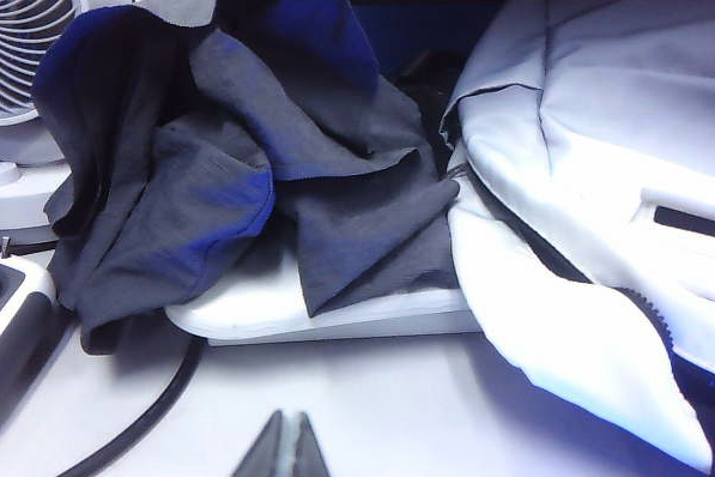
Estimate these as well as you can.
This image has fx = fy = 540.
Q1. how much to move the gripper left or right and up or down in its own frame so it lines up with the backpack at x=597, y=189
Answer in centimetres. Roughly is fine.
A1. 16cm to the right, 8cm down.

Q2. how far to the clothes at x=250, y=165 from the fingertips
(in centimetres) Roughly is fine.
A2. 22cm.

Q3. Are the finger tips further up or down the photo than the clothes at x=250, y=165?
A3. Down.

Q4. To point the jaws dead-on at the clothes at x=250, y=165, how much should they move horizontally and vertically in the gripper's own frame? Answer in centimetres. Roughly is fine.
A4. 4cm to the left, 5cm down.

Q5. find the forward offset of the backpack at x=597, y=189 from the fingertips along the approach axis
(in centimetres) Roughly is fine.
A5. 24cm.

